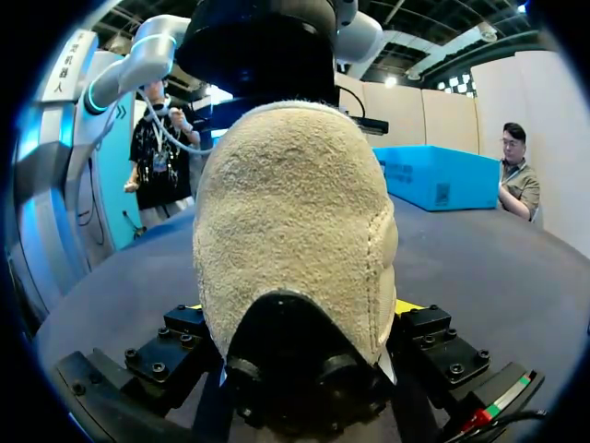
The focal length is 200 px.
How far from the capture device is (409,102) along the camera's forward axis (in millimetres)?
1856

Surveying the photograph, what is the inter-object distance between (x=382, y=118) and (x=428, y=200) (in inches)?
85.36

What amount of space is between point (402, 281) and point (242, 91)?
199mm

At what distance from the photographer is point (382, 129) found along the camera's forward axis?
109mm

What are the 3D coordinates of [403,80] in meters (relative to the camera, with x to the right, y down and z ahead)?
(1.678, -2.582, 2.390)

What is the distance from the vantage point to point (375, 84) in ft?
6.12

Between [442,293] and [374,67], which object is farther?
[374,67]

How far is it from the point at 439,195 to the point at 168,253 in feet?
1.71

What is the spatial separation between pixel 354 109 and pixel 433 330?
2299mm

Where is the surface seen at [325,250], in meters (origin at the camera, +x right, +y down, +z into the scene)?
(0.005, 0.006, 0.051)

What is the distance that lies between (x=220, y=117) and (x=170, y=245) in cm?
25.4

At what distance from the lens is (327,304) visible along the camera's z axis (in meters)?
0.05

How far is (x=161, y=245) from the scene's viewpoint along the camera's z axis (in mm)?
269

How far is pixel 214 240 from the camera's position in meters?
0.06

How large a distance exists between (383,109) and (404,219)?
7.523ft

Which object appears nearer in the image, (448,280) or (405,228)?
(448,280)

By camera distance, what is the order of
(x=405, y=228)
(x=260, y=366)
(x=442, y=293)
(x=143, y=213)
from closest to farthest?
1. (x=260, y=366)
2. (x=442, y=293)
3. (x=405, y=228)
4. (x=143, y=213)

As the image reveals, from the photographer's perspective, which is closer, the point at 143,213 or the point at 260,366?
the point at 260,366

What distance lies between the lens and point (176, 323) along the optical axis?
62 mm

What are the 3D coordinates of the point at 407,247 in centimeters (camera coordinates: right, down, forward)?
(12.7, 2.6, 22.3)

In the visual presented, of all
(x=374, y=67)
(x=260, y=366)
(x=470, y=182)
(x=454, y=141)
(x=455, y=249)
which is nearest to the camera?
(x=260, y=366)

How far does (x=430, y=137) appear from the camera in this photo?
1.95 meters

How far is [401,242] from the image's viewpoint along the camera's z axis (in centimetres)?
23.9
